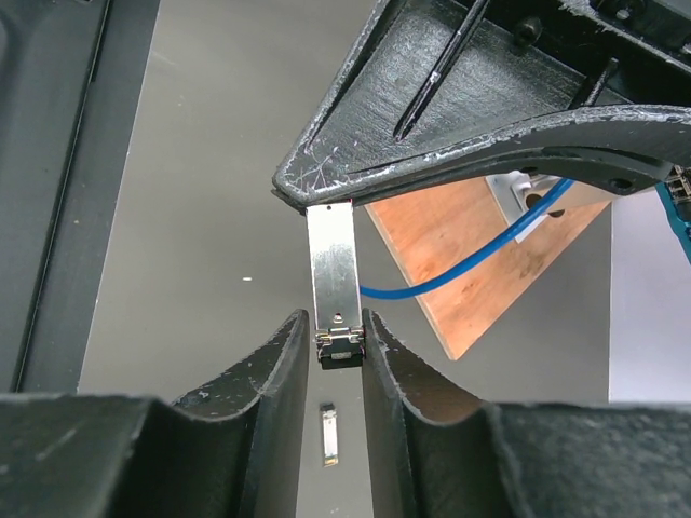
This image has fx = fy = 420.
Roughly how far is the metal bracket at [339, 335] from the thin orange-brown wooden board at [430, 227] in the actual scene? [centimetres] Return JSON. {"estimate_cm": 38.7}
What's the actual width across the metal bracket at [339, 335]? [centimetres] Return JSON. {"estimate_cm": 1.3}
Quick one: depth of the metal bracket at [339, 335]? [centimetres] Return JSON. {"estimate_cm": 12.2}
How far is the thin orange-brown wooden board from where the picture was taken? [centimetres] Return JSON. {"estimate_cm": 49.1}
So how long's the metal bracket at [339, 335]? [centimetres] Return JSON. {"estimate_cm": 4.8}
